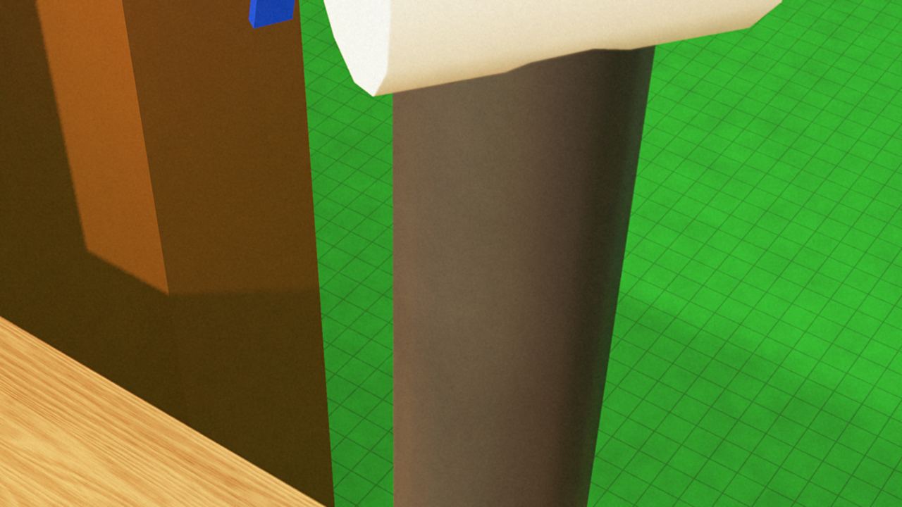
Would you say the spot at pixel 397,290 lies more than 33 centimeters from where the camera is? True or false?
Answer:
true
Which sits further from the lens, the spot at pixel 793,293 or the spot at pixel 708,17?
Answer:
spot at pixel 793,293
please estimate depth for the spot at pixel 657,433
Use centimeters.
Answer:
202.9
Distance of the spot at pixel 483,191 from camera < 60 centimeters? True or false?
Answer:
true
Ranking the spot at pixel 494,11 and the spot at pixel 347,81 by distance from the camera, which comes out farther?
Answer:
spot at pixel 347,81
Distance, the spot at pixel 793,293 to the spot at pixel 494,11? Use centimeters.
Answer:
192.9
